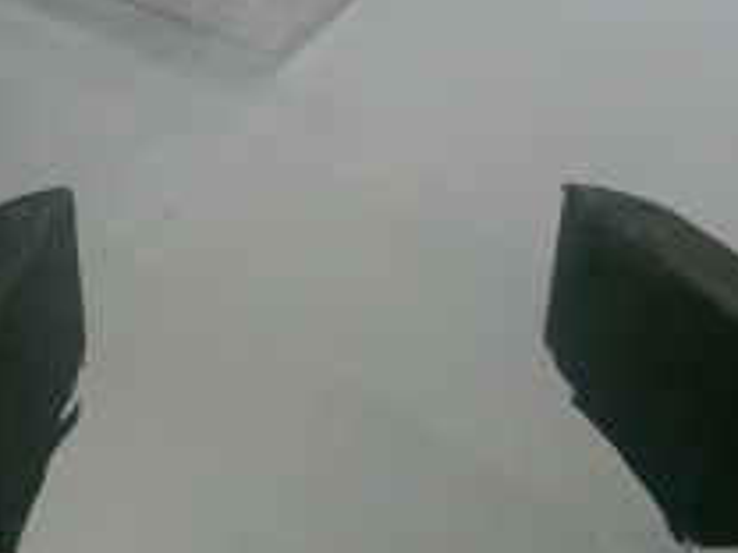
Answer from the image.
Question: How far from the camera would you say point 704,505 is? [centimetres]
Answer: 8 centimetres

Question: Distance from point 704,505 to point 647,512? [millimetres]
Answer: 122 millimetres

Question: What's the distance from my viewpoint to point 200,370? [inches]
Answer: 9 inches

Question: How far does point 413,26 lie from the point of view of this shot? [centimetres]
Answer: 31 centimetres

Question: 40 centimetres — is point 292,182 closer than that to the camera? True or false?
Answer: True

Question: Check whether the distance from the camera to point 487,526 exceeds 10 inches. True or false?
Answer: False

